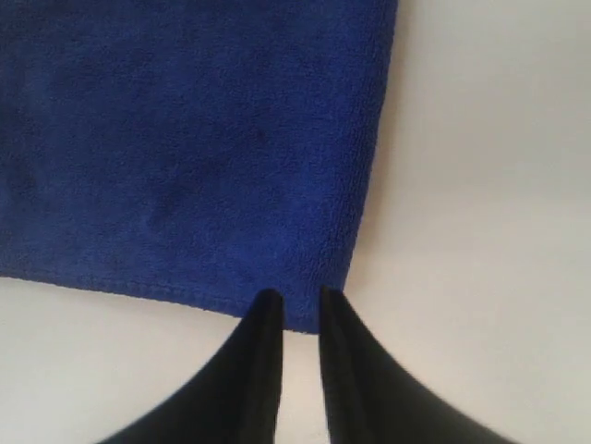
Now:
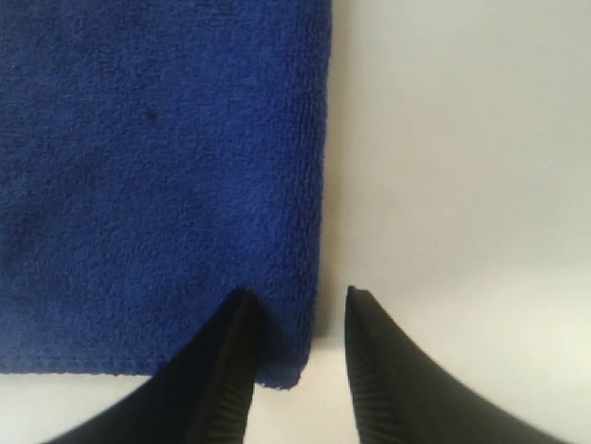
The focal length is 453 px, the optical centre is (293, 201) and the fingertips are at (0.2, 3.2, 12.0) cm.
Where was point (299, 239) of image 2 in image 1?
[348, 222]
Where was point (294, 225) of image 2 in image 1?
[346, 212]
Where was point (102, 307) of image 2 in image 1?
[211, 257]
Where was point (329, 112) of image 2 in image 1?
[378, 140]
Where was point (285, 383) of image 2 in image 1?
[309, 329]
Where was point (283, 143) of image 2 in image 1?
[345, 157]
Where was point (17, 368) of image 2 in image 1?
[146, 293]
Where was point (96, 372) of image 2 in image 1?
[193, 304]
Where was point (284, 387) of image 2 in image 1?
[309, 331]
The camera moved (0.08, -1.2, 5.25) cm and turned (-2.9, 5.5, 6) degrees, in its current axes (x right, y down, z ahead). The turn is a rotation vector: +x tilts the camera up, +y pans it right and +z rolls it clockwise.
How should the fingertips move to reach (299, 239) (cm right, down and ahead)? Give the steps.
Match in image 1: (348, 222)
Lens distortion: small
With the camera's turn undone = (348, 222) rotated by (2.9, -5.5, -6) degrees = (305, 195)
Parallax in y = 195 - 239 = -44 px
Pixels from centre = 195 - 201 = -6 px
Depth = (focal length * move down - pixels from centre * move ahead) / parallax = (453 * (-1.2) - (-6) * 5.25) / (-44) = (-543.6 - (-31.5)) / (-44) = -512.1 / (-44) = 11.6 cm
Right of the camera = (x - centre x) * depth / focal length = (299 - 293) * 11.6 / 453 = 0.2 cm
Down from the camera = (y - centre y) * depth / focal length = (239 - 201) * 11.6 / 453 = 1.0 cm
From the fingertips = (right, down, depth) - fingertips = (0.2, 1.0, 11.6) - (0.2, 3.2, 12.0) = (0.0, -2.2, -0.4) cm
If I closed now, would that point be between the fingertips? no
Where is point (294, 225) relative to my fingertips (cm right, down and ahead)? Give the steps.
Match in image 1: (346, 212)
Lens distortion: small
With the camera's turn undone = (346, 212) rotated by (2.9, -5.5, -6) degrees = (302, 186)
Parallax in y = 186 - 225 = -39 px
Pixels from centre = 186 - 201 = -15 px
Depth = (focal length * move down - pixels from centre * move ahead) / parallax = (453 * (-1.2) - (-15) * 5.25) / (-39) = (-543.6 - (-78.75)) / (-39) = -464.85 / (-39) = 11.9 cm
Right of the camera = (x - centre x) * depth / focal length = (294 - 293) * 11.9 / 453 = 0.0 cm
Down from the camera = (y - centre y) * depth / focal length = (225 - 201) * 11.9 / 453 = 0.6 cm
From the fingertips = (right, down, depth) - fingertips = (0.0, 0.6, 11.9) - (0.2, 3.2, 12.0) = (-0.2, -2.6, -0.1) cm
If I closed now, would that point be between the fingertips? no
